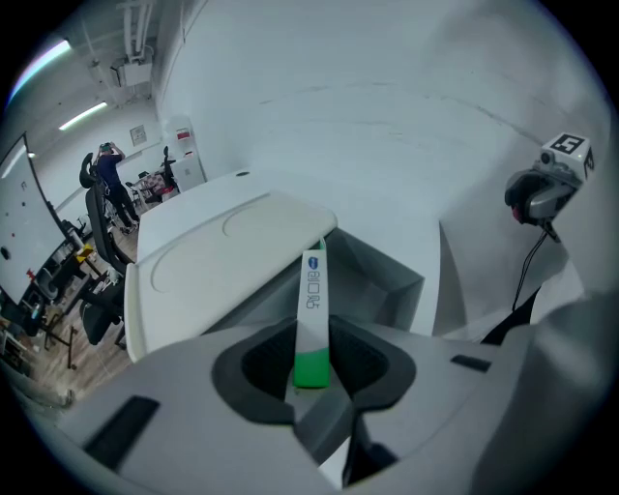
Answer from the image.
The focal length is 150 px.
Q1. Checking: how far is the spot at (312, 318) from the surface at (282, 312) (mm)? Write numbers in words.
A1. eighty-one millimetres

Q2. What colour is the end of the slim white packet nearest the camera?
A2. Green

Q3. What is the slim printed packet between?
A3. It is between the two black fingers of the gripper.

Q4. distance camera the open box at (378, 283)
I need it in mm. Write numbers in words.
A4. one hundred eighty millimetres

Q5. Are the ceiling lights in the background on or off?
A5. The ceiling lights are on.

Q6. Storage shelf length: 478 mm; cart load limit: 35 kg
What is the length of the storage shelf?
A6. 478 mm

